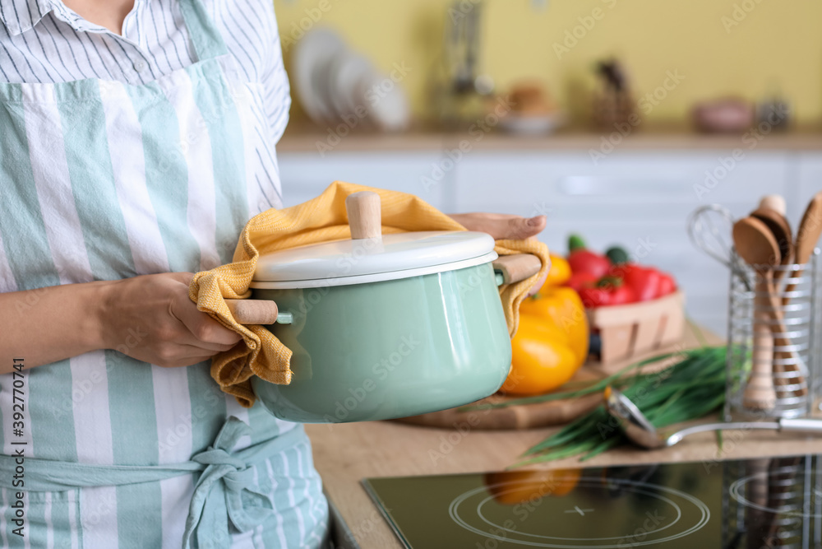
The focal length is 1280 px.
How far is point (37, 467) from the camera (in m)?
1.209
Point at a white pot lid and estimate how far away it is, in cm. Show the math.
Position in the image: (372, 258)
Edges: (254, 273), (492, 245)
Size in pixels = √((492 - 254)² + (273 - 245)²) = 240 px
Real size ≈ 20.8 cm
Distance from the camera = focal length × real size / size in pixels = 1280 × 20.8 / 240 = 110.9 cm
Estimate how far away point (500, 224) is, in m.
1.275
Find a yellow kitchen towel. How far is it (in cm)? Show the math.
Position in the image: (302, 233)
Edges: (205, 312), (536, 240)
Size in pixels = √((536 - 205)² + (312 - 240)²) = 339 px
Real size ≈ 32.1 cm
Distance from the camera = focal length × real size / size in pixels = 1280 × 32.1 / 339 = 121.2 cm
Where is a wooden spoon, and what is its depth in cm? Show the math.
Position in the image: (762, 329)
Edges: (757, 408), (777, 194)
Size in pixels = √((777 - 757)² + (408 - 194)²) = 215 px
Real size ≈ 25.6 cm
Distance from the camera = focal length × real size / size in pixels = 1280 × 25.6 / 215 = 152.4 cm
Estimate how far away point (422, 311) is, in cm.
110.9
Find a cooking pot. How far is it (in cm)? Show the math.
Position in the image: (385, 320)
Edges: (242, 323), (537, 271)
Size in pixels = √((537 - 242)² + (323 - 271)²) = 300 px
Real size ≈ 26.2 cm
Distance from the camera = focal length × real size / size in pixels = 1280 × 26.2 / 300 = 111.8 cm
